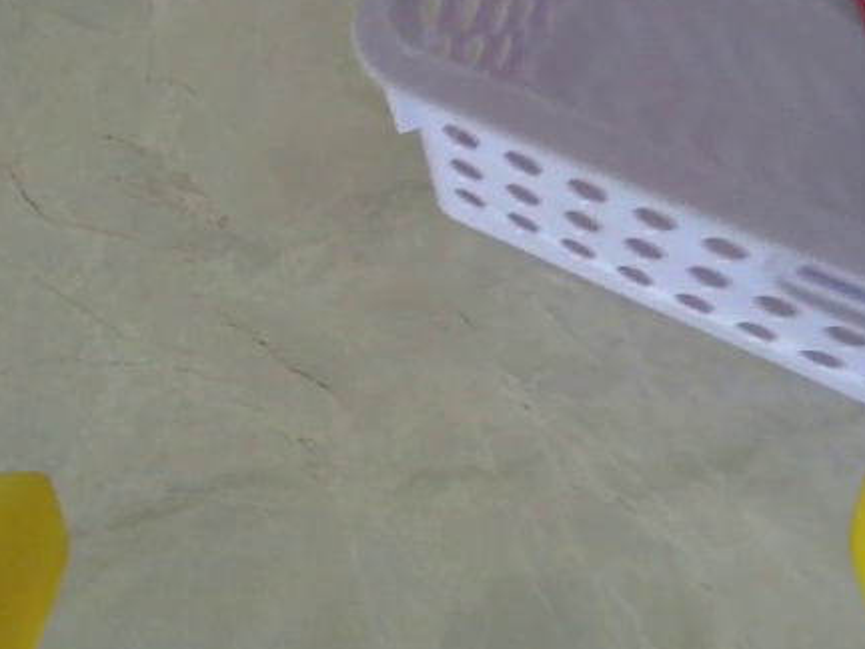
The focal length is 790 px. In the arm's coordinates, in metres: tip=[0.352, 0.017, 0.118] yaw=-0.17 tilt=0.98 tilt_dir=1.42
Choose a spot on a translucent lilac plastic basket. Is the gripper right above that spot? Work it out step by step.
Translucent lilac plastic basket: at (649, 99)
Where the gripper would land: (468, 589)
Offset right in the image ≈ 0.057 m
Offset up in the image ≈ 0.131 m
Image right, in the arm's axes = (cos(yaw), sin(yaw)) = (cos(-0.17), sin(-0.17)) = (0.986, -0.169)
Image up, in the arm's axes = (-sin(yaw), cos(yaw)) = (0.169, 0.986)
Move = offset right × image right + offset up × image up = 0.057 × (0.986, -0.169) + 0.131 × (0.169, 0.986) = (0.078, 0.120) m
Goal = tip + move = (0.352, 0.017) + (0.078, 0.120) = (0.430, 0.137) m
Distance to move = √(0.078² + 0.120²) = 0.143 m
Lined up (within 0.02 m)? 0.143 ≥ 0.02, so no
